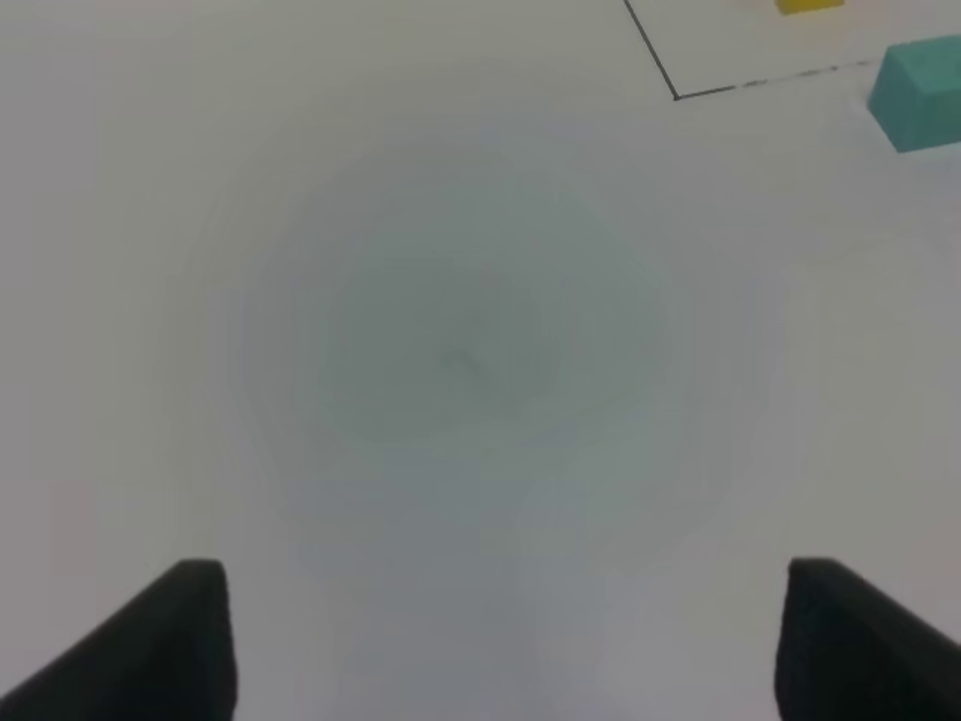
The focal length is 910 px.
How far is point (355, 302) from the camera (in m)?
0.436
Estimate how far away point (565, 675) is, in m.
0.337
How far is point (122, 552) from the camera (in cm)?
36.2
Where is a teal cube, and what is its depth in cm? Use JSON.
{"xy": [916, 98], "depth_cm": 47.8}
